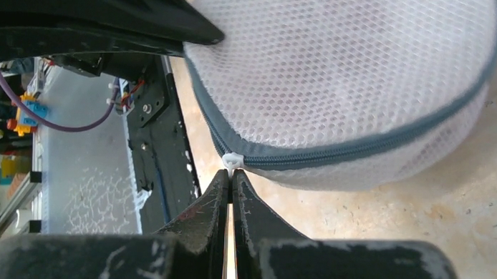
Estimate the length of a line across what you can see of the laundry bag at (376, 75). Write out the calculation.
Actual span ≈ 14.2 cm
Opposite edges: (190, 75), (490, 75)
Span in the image = 490 − 190 = 300 px
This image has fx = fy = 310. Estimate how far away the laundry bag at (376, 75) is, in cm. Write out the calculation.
Depth = focal length × actual span ÷ span in the image = 310 × 14.2 ÷ 300 = 14.7 cm
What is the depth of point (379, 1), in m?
0.16
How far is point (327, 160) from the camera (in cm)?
13.4
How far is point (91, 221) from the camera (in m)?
0.52
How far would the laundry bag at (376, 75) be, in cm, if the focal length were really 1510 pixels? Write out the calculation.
Depth = focal length × actual span ÷ span in the image = 1510 × 14.2 ÷ 300 = 71.5 cm
